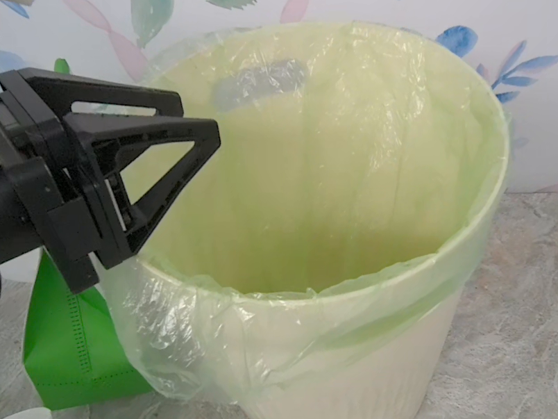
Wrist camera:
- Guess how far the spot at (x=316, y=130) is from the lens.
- 43.1 cm
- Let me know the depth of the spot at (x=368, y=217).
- 44.6 cm
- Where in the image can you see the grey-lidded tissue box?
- No grey-lidded tissue box in view
